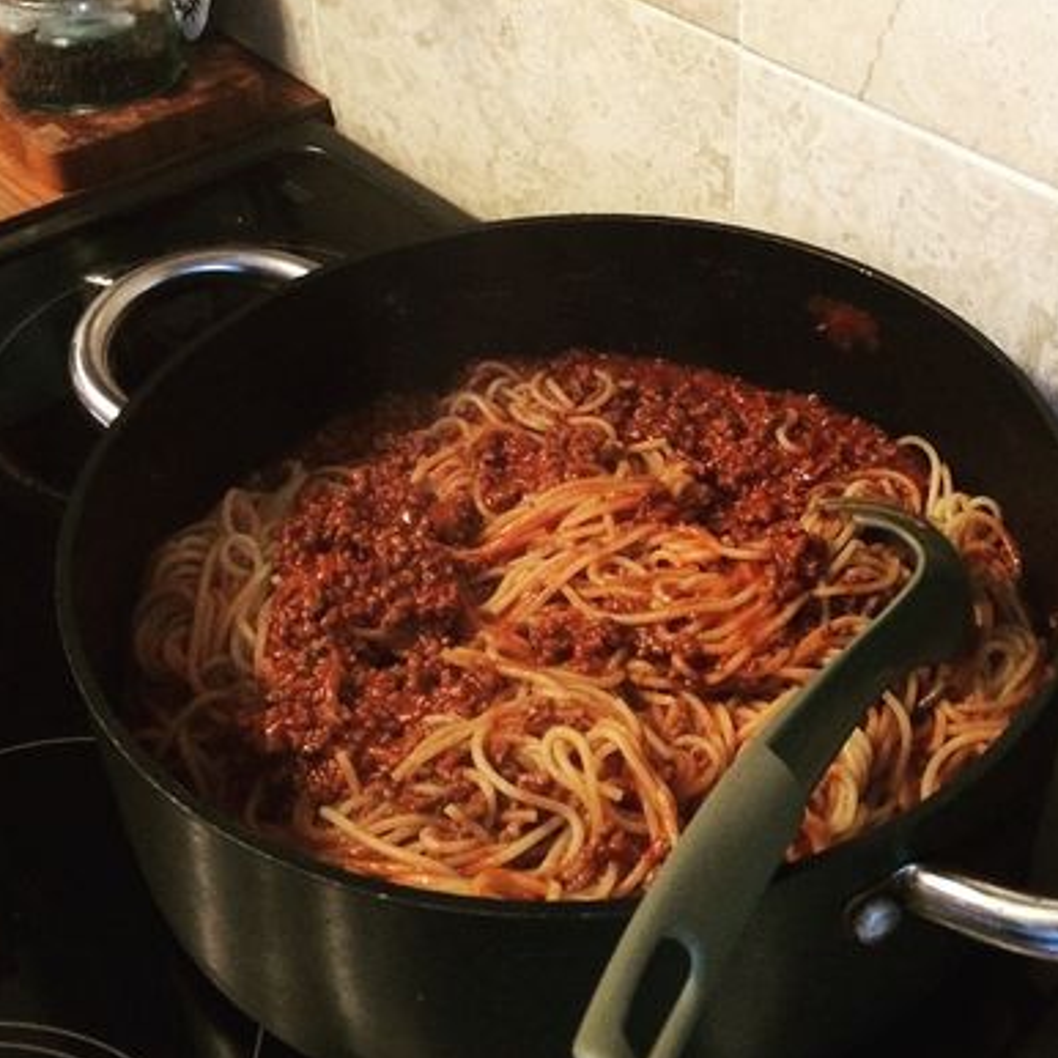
Let me check the distance from the pot rim at pixel 623,905 to the metal pot handle at pixel 138,286. I need it in cm. Round it. Format: JSON
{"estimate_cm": 34}
Need the closer of the pot rim at pixel 623,905 and the spice jar at pixel 80,12 to the camera. Format: JSON
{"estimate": "pot rim"}
